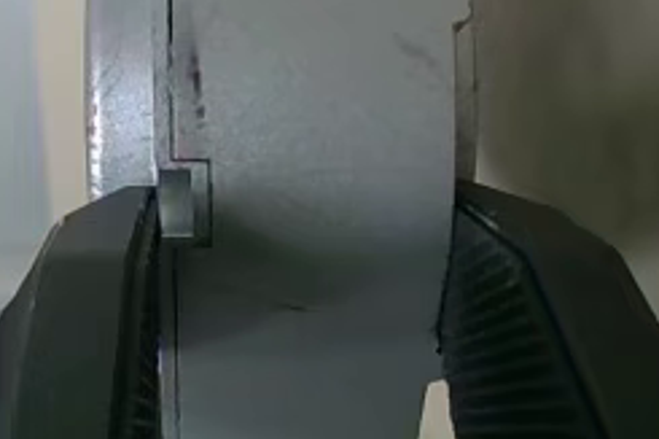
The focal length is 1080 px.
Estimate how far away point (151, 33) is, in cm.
9.9
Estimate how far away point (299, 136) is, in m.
0.088
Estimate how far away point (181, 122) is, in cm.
8.8
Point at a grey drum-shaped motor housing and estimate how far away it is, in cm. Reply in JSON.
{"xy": [281, 82], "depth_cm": 8.9}
